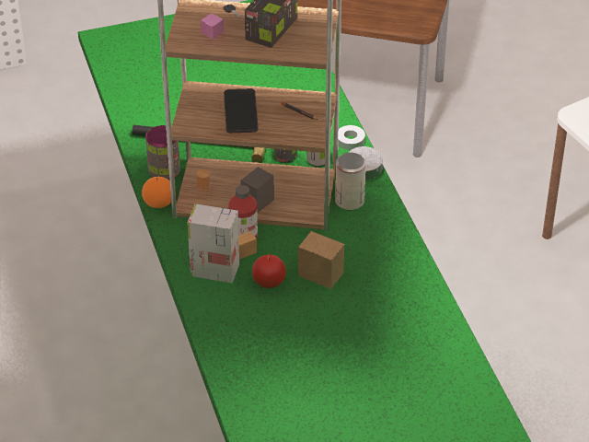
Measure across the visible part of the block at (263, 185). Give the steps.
Actual size ≈ 6.1 cm
Endpoints: (250, 193), (273, 181)
Size in pixels = √((273 - 250)² + (193 - 181)²) = 26 px
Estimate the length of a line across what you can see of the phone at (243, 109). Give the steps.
Actual size ≈ 6.8 cm
Endpoints: (224, 111), (256, 109)
Size in pixels = √((256 - 224)² + (111 - 109)²) = 32 px
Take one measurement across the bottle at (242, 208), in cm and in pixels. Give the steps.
Actual size ≈ 11.1 cm
Endpoints: (241, 185), (244, 233)
Size in pixels = √((244 - 241)² + (233 - 185)²) = 48 px
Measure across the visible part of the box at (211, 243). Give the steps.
Actual size ≈ 10.3 cm
Endpoints: (189, 243), (237, 243)
Size in pixels = 237 - 189 = 48 px
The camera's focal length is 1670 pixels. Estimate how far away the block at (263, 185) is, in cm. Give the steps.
Distance = focal length · actual size / size in pixels = 1670 · 6.1 / 26 = 391.8 cm
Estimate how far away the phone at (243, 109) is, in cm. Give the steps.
Distance = focal length · actual size / size in pixels = 1670 · 6.8 / 32 = 354.9 cm
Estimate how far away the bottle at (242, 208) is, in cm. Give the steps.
Distance = focal length · actual size / size in pixels = 1670 · 11.1 / 48 = 386.2 cm
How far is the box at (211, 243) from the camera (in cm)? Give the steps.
Distance = focal length · actual size / size in pixels = 1670 · 10.3 / 48 = 358.4 cm
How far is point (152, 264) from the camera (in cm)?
478.0
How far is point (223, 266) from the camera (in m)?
3.557
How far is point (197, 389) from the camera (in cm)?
443.8
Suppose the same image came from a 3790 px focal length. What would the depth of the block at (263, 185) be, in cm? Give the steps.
Distance = focal length · actual size / size in pixels = 3790 · 6.1 / 26 = 889.2 cm
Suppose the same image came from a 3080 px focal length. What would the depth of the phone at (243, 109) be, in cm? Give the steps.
Distance = focal length · actual size / size in pixels = 3080 · 6.8 / 32 = 654.5 cm
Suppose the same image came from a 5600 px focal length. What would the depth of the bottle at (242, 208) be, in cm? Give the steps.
Distance = focal length · actual size / size in pixels = 5600 · 11.1 / 48 = 1295.0 cm
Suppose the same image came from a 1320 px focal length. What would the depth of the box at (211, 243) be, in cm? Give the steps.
Distance = focal length · actual size / size in pixels = 1320 · 10.3 / 48 = 283.3 cm
